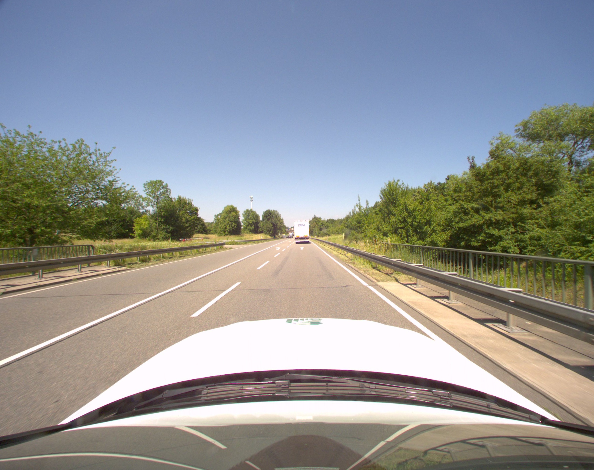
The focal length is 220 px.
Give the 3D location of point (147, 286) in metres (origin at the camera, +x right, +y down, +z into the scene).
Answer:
(-4.81, 1.63, 6.97)

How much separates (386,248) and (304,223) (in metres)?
27.2

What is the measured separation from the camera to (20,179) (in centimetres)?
1274

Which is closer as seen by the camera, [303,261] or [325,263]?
[325,263]

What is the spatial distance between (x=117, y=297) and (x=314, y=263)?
26.7 ft

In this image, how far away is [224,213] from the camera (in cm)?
7413

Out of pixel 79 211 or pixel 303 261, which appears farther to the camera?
pixel 79 211

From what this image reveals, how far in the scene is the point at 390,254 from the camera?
847 cm

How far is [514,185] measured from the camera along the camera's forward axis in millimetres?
15953

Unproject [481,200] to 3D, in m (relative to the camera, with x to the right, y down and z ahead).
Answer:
(13.18, -2.38, 16.26)

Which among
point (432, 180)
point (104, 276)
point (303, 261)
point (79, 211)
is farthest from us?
point (432, 180)

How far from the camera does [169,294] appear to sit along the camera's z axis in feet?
19.1

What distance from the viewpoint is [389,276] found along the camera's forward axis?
23.5ft

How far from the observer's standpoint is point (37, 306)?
5.05m

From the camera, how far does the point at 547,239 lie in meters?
12.8

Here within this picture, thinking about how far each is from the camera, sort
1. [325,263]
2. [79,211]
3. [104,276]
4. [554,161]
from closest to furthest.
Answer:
[104,276]
[325,263]
[79,211]
[554,161]

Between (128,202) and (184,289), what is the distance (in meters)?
16.3

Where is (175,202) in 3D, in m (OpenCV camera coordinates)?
(-26.48, -6.58, 46.83)

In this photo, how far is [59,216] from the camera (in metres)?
12.6

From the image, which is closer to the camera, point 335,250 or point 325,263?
point 325,263

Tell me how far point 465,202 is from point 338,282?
1524 cm

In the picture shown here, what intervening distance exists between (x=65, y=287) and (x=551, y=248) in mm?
21725

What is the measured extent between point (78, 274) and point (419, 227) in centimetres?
1781
